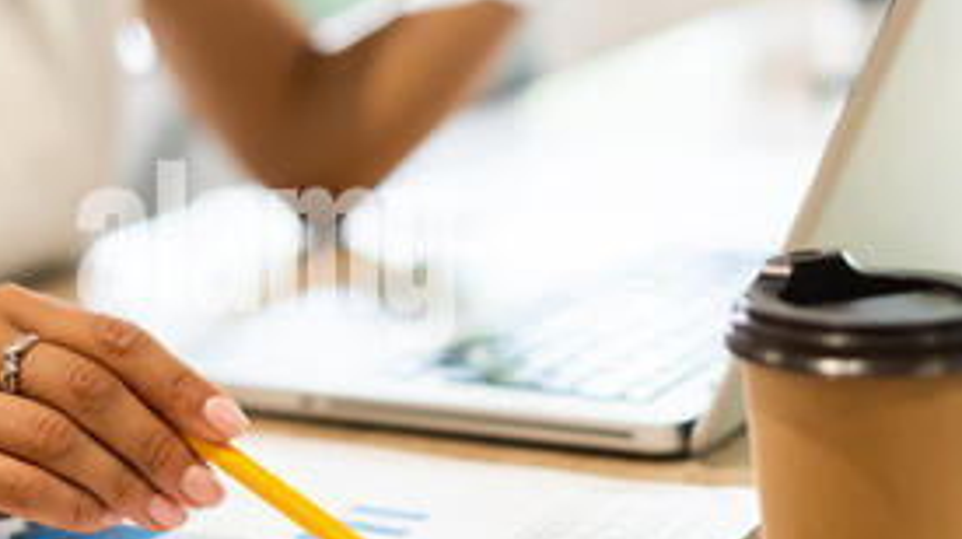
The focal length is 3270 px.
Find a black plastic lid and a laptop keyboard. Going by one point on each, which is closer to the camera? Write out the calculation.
Black plastic lid: at (872, 320), depth ≈ 81.7 cm
Laptop keyboard: at (613, 334), depth ≈ 114.8 cm
Compare the depths: 81.7 < 114.8
Answer: black plastic lid
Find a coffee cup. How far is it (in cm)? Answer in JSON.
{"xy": [876, 449], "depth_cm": 82.3}
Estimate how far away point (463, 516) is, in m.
0.981
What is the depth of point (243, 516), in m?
0.996
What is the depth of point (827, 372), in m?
0.818
